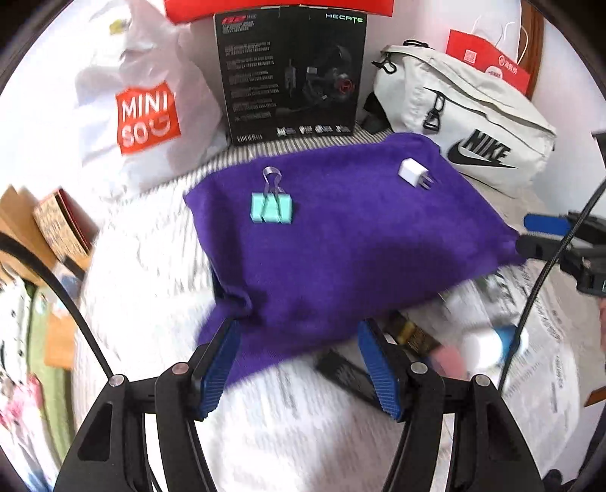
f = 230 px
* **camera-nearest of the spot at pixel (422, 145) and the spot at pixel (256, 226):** spot at pixel (256, 226)
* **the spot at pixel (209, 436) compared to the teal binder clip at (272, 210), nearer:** spot at pixel (209, 436)
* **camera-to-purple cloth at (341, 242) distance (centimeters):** 22.6
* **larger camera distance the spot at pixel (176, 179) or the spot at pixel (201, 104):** spot at pixel (176, 179)
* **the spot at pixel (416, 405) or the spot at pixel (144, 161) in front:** spot at pixel (416, 405)
